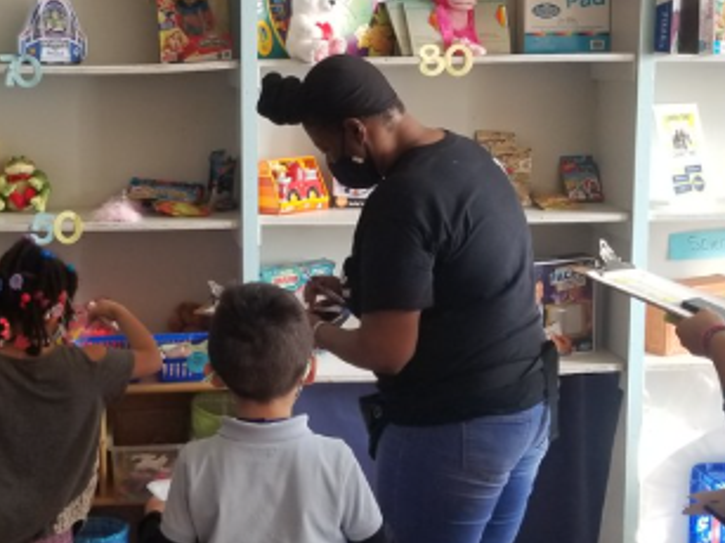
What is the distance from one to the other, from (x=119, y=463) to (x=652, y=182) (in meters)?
1.56

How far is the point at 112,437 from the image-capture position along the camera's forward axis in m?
2.94

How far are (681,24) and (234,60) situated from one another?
1077 mm

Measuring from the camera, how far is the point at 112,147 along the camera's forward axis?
313 cm

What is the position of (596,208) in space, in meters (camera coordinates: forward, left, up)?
(3.20, -0.59, 0.16)

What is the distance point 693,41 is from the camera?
3070 millimetres

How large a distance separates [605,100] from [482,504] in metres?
1.44

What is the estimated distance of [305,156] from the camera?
320cm

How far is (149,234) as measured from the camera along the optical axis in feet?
10.3

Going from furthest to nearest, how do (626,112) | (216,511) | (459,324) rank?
(626,112), (459,324), (216,511)

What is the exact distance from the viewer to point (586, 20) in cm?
320

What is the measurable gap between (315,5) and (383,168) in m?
0.87

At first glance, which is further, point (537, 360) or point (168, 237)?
point (168, 237)

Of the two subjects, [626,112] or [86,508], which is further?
[626,112]

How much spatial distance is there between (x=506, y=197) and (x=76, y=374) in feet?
2.82

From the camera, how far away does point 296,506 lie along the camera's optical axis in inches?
70.4

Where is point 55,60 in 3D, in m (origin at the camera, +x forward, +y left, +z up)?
(2.88, 0.73, 0.50)

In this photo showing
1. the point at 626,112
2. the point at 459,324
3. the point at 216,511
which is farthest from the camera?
the point at 626,112

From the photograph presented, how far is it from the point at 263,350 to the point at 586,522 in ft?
6.07

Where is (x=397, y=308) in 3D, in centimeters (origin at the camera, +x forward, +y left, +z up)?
(204, -6, -6)

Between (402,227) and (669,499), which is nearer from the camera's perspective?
(402,227)

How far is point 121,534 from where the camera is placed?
2.71 metres

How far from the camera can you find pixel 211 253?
3176mm
